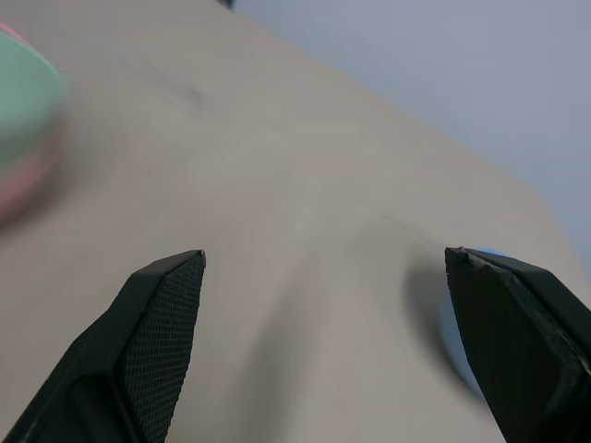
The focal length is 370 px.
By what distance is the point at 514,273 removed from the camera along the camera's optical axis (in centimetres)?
7.3

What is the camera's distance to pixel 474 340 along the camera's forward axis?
83mm

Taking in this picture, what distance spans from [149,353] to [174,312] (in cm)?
1.4

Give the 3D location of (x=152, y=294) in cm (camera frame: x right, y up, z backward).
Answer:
(-2.6, -1.4, -6.9)

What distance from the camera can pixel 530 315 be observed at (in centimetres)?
6.4

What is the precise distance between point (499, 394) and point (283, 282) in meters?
0.18

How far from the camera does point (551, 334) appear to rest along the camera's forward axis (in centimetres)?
6.0

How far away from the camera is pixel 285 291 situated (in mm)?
246

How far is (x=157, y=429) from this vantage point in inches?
2.65

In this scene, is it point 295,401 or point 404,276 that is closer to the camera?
point 295,401

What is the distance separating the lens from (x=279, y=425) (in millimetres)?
176

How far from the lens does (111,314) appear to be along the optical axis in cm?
6.5

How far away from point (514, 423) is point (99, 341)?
0.08 meters

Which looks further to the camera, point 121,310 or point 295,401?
point 295,401

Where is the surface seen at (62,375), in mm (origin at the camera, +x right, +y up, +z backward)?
(-36, -24, -56)

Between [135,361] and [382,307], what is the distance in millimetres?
240

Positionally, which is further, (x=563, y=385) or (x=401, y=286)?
(x=401, y=286)

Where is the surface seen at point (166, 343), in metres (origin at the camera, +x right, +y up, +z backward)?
(-0.025, -0.025, -0.073)

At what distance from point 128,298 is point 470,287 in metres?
0.07

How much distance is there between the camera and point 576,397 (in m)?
0.06

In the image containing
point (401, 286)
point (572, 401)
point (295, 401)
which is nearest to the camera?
point (572, 401)

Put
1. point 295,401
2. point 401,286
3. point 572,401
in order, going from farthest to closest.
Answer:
point 401,286 > point 295,401 > point 572,401

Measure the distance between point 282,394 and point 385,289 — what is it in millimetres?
136
